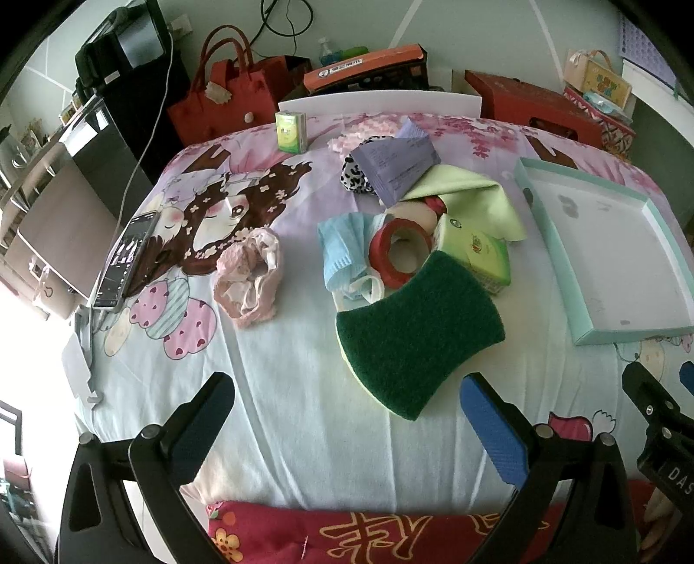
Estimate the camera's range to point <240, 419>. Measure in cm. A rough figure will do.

17 centimetres, roughly.

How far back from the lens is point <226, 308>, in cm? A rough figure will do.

It's 21 centimetres away.

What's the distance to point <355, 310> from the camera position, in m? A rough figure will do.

0.15 metres, roughly.

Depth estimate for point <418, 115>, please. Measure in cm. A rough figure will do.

The depth is 38 centimetres.

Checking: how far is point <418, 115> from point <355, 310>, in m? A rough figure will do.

approx 0.42 metres

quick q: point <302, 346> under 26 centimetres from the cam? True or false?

true

